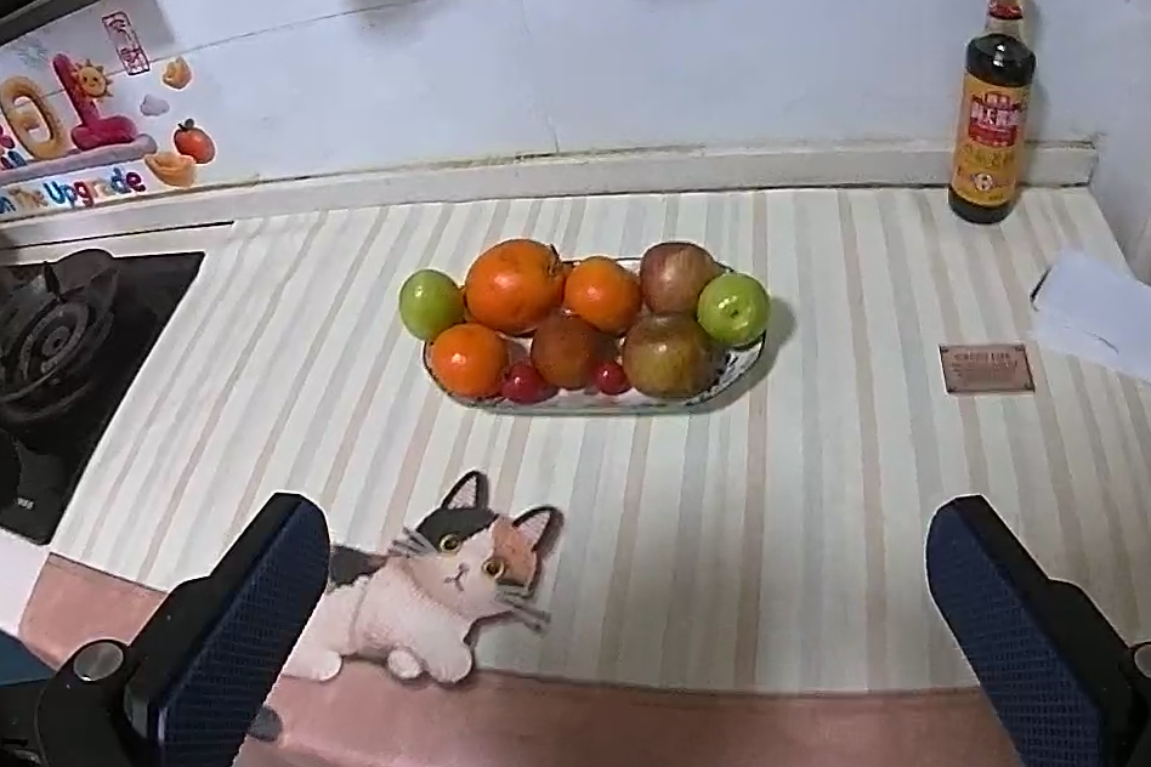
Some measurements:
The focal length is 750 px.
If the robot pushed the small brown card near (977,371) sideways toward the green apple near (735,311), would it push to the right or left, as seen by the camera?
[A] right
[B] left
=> B
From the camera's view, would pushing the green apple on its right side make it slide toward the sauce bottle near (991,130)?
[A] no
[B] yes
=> A
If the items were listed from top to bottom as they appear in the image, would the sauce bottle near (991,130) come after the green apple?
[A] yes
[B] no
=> B
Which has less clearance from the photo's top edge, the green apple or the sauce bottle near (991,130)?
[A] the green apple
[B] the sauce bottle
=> B
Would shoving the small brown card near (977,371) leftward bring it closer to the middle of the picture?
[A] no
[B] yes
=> B
